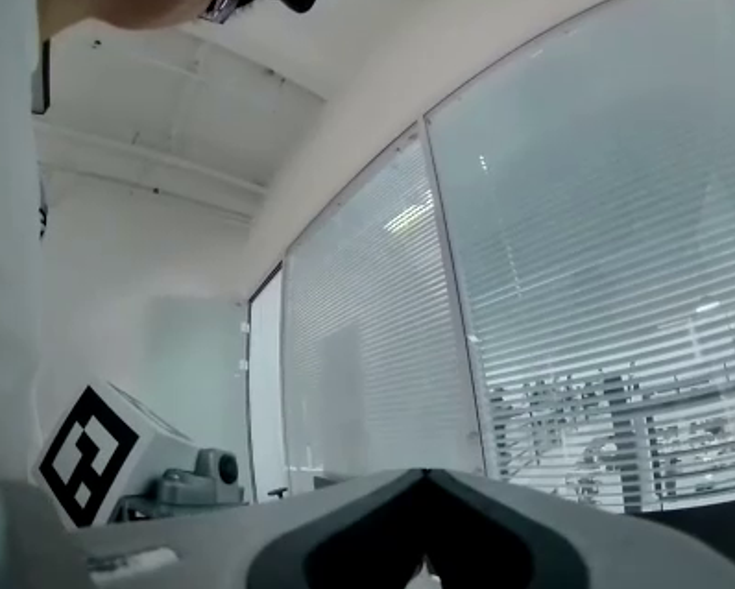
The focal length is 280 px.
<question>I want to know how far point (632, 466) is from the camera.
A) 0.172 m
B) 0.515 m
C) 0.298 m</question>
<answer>C</answer>
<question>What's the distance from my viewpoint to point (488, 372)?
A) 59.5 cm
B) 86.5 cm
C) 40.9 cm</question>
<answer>A</answer>
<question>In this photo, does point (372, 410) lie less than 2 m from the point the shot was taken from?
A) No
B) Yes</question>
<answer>B</answer>
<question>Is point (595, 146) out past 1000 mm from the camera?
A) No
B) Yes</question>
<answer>A</answer>
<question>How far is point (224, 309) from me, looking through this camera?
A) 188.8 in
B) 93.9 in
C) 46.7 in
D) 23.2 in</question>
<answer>B</answer>
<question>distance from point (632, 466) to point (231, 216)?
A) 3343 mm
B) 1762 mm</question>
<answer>A</answer>
